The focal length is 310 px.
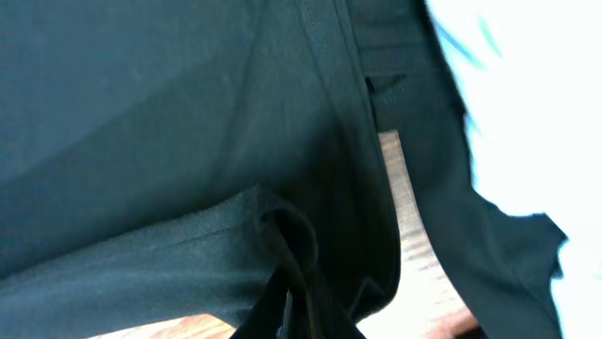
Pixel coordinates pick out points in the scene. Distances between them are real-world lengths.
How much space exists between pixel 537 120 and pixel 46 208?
265mm

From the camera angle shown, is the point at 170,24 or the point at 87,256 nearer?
the point at 170,24

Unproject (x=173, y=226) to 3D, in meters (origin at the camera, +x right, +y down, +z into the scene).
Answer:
(-0.074, 0.034, 0.179)

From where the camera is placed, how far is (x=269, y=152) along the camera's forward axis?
0.170 metres

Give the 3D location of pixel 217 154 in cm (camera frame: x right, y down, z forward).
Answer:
(-4.6, -0.8, 17.4)

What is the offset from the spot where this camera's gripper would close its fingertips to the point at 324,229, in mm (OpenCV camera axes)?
(15, 0, 81)

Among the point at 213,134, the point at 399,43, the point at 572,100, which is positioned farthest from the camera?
the point at 213,134

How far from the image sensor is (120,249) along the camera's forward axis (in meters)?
0.185

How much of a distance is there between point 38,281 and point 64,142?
0.093 meters

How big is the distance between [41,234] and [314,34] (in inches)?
8.06

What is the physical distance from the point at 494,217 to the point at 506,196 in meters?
0.021

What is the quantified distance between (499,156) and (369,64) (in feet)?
0.238

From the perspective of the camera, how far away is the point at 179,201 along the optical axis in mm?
183

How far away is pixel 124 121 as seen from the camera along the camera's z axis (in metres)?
0.175

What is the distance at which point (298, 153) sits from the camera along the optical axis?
0.170 m

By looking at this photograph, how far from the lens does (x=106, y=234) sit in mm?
190

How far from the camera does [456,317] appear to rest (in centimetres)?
20.7

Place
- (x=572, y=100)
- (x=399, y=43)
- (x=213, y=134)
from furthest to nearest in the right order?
(x=213, y=134) → (x=399, y=43) → (x=572, y=100)

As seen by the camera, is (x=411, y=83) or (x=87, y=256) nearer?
(x=411, y=83)

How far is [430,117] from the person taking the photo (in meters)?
0.154

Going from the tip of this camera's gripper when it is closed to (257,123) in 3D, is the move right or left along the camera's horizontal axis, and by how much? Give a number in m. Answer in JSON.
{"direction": "left", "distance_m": 0.022}

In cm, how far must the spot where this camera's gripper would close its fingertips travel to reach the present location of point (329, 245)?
8.5

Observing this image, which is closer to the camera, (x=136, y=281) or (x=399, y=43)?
(x=399, y=43)

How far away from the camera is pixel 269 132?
167mm

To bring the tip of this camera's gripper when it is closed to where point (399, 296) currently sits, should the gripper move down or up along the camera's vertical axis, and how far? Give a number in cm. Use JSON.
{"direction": "down", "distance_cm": 5.3}

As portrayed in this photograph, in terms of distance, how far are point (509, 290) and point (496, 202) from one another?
2.61 inches

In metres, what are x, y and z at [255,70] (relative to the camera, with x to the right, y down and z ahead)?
(-0.023, -0.052, 0.160)
